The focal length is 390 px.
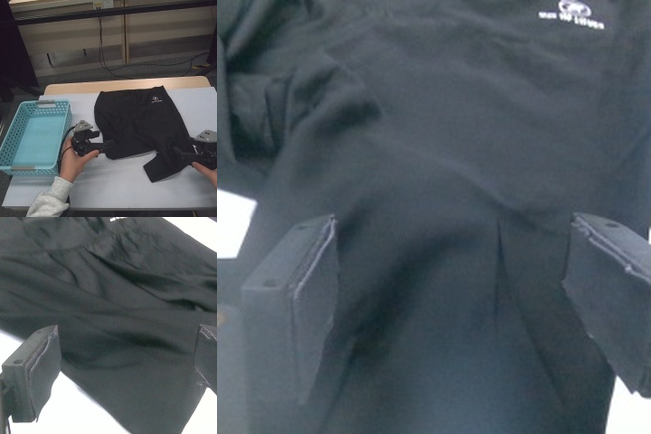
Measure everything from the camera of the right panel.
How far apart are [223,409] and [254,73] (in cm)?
24.8

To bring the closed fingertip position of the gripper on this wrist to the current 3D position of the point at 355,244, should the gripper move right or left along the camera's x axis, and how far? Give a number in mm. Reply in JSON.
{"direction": "left", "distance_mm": 36}

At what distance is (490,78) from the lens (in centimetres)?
24.3

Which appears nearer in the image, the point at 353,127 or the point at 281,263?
the point at 281,263

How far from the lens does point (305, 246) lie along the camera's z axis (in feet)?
0.266

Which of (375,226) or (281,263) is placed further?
(375,226)

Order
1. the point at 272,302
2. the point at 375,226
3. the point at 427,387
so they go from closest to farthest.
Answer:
1. the point at 272,302
2. the point at 427,387
3. the point at 375,226

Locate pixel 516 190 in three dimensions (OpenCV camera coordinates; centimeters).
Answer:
(3.7, -1.2, 18.2)

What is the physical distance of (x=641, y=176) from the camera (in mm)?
191

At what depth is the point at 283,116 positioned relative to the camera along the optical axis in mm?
197

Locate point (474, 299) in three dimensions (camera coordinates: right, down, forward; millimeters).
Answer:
(14, 30, 142)

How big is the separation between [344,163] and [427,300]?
0.254 ft

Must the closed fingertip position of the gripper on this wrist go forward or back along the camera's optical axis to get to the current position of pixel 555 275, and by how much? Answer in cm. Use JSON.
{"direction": "forward", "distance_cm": 4.0}

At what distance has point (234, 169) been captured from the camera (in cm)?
18.2

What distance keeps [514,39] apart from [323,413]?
253 millimetres

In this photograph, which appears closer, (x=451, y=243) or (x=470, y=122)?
(x=451, y=243)

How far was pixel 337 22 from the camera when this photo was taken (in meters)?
0.289

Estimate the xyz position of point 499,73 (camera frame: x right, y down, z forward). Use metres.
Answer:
(0.041, -0.090, 0.247)

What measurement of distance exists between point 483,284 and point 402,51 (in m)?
0.183

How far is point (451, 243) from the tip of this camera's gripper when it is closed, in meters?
0.046

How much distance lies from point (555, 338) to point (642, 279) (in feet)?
0.215

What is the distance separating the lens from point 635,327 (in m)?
0.074

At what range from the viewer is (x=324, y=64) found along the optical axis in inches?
8.44

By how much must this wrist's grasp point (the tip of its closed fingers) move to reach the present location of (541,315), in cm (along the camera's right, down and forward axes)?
(3.3, 2.8, 2.6)

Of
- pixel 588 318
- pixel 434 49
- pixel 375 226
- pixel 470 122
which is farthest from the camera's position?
pixel 434 49

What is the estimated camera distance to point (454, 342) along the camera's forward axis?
0.454 feet

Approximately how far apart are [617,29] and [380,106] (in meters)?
0.175
